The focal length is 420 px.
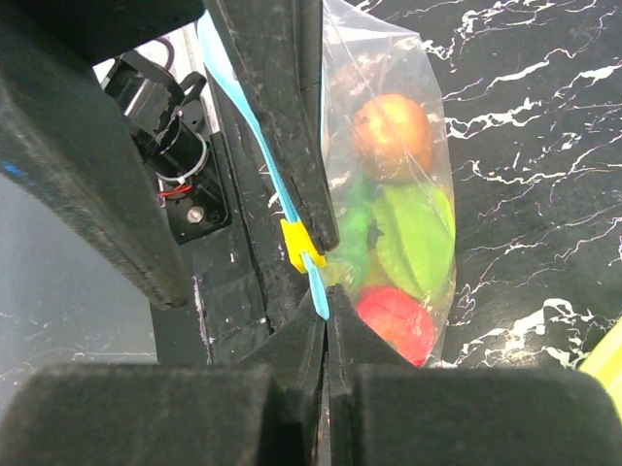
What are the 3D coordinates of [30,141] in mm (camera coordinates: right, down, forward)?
(-52, -17, 81)

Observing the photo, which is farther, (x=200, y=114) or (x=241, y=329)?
(x=200, y=114)

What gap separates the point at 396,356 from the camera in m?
0.082

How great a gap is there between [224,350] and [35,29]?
1.132 feet

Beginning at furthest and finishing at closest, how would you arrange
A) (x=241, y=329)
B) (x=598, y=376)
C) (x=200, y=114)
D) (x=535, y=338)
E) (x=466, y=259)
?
1. (x=200, y=114)
2. (x=241, y=329)
3. (x=466, y=259)
4. (x=535, y=338)
5. (x=598, y=376)

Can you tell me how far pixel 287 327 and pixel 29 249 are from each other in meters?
0.555

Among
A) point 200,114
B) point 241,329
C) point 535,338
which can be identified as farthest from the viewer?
point 200,114

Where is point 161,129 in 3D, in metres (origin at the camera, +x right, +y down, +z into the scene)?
(-0.138, -0.096, 0.399)

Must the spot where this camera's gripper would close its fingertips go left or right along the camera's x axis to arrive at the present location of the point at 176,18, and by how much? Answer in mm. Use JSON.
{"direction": "left", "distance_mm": 45}

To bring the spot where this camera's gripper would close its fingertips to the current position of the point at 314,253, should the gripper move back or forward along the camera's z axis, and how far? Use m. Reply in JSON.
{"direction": "back", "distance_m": 0.039}

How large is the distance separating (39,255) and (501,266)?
1.721 ft

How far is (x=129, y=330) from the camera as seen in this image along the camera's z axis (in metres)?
0.444

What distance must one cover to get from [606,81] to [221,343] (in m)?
0.441

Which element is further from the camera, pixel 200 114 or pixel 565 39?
pixel 200 114

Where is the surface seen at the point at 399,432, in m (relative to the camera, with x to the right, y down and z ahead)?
(0.007, 0.015, 0.031)

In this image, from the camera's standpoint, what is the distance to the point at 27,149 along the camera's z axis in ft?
0.266

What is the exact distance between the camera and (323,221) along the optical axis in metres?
0.100

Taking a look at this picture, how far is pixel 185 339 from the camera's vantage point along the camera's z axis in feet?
1.376

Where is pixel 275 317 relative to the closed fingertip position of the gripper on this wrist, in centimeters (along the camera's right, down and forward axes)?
(-3.9, 6.0, 25.3)

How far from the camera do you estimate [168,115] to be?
1.306ft

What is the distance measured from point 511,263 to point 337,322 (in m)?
0.293

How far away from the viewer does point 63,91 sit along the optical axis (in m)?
0.096

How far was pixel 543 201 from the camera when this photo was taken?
357 mm

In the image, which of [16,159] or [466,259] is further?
[466,259]

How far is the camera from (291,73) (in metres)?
0.083

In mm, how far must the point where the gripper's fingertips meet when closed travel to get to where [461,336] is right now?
233

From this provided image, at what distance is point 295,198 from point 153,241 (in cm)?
3.8
